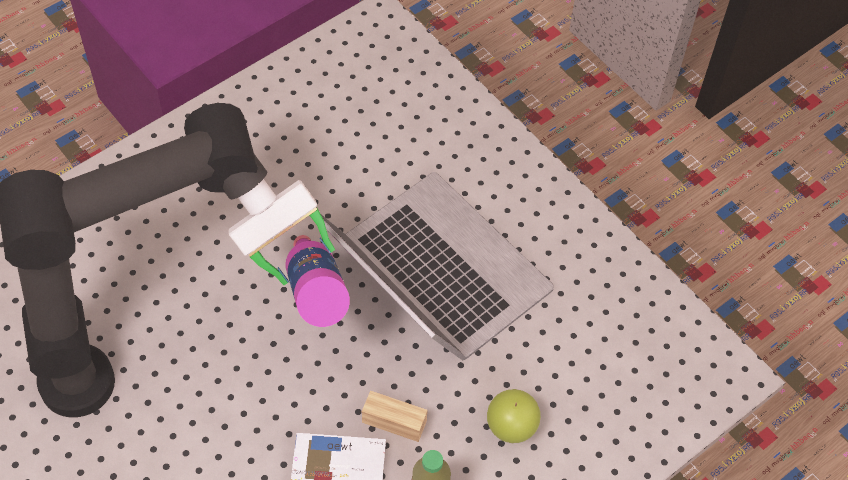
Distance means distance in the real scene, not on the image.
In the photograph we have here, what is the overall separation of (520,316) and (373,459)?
0.357 m

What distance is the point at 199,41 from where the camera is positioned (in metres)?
3.075

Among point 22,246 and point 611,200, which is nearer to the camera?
point 22,246

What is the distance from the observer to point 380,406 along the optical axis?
6.996ft

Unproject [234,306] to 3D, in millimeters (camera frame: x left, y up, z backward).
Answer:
(316, -111, -2268)

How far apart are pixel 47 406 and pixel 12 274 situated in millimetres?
264

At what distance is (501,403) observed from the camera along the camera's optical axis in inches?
83.05

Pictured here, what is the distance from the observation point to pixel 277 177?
2406 millimetres

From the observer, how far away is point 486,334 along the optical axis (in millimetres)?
2240

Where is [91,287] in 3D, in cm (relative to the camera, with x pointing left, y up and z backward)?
(55.8, -8.0, -228.0)

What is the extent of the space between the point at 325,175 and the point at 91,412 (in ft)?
1.915

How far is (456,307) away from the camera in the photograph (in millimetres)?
2265

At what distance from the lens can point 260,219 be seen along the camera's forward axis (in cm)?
202.7

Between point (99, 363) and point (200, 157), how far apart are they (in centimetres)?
44.1

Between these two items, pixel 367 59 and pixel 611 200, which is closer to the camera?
pixel 367 59

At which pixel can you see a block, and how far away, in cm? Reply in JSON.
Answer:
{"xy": [394, 416], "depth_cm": 212.4}

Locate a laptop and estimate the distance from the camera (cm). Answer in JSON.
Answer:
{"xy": [445, 265], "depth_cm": 230.6}

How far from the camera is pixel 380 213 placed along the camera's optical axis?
7.736 feet

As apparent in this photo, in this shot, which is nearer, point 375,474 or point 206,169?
point 206,169
